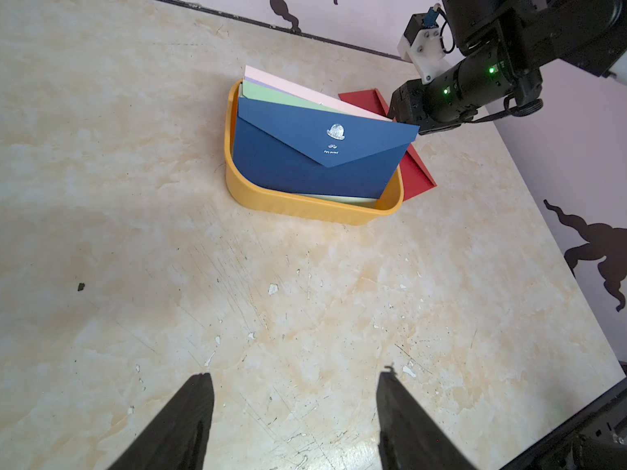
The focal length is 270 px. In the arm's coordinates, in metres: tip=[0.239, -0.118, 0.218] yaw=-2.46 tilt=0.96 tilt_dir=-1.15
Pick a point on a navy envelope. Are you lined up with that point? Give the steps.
Navy envelope: pixel (303, 150)
Where the gripper would land if lowered straight down: (215, 380)
Offset right in the image ≈ 0.063 m
Offset up in the image ≈ 0.218 m
Image right, in the arm's axes = (cos(yaw), sin(yaw)) = (cos(-2.46), sin(-2.46)) = (-0.777, -0.630)
Image up, in the arm's axes = (-sin(yaw), cos(yaw)) = (0.630, -0.777)
Move = offset right · image right + offset up · image up = 0.063 · (-0.777, -0.630) + 0.218 · (0.630, -0.777) = (0.088, -0.209) m
New position = tip + move = (0.239, -0.118) + (0.088, -0.209) = (0.327, -0.327) m
Distance to move = √(0.088² + (-0.209)²) = 0.227 m
Lined up (within 0.02 m)? 0.227 ≥ 0.02, so no
